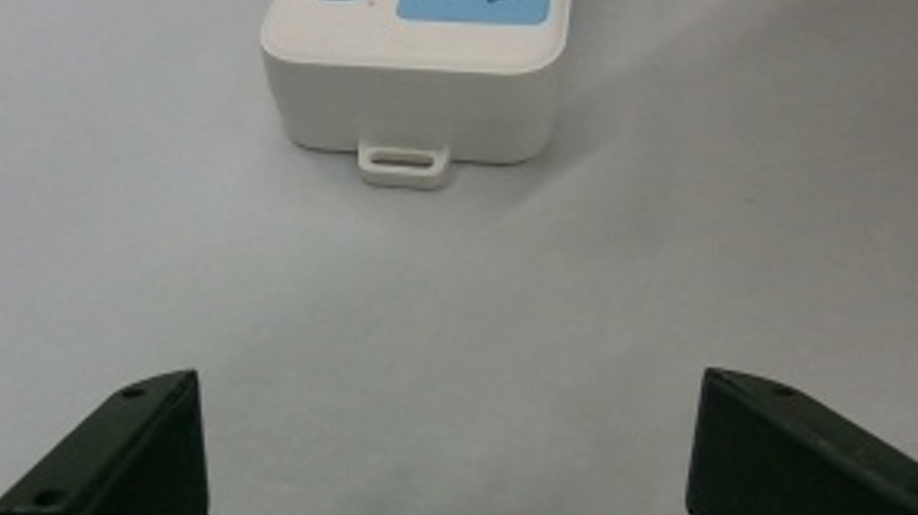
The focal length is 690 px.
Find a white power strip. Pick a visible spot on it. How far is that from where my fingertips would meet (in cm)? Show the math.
Where the fingertips would meet: at (454, 406), depth ~ 11.4 cm
White power strip: at (413, 67), depth ~ 14.9 cm
Forward = object depth - fingertip depth = 14.9 - 11.4 = 3.5 cm
Right of the fingertips ~ -0.6 cm
Down from the fingertips ~ -7.2 cm
Distance = sqrt(forward**2 + right**2 + down**2) = sqrt(3.5**2 + (-0.6)**2 + (-7.2)**2) = 8.0 cm
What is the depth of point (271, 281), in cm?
16.0
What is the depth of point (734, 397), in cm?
8.5
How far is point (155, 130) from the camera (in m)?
0.189
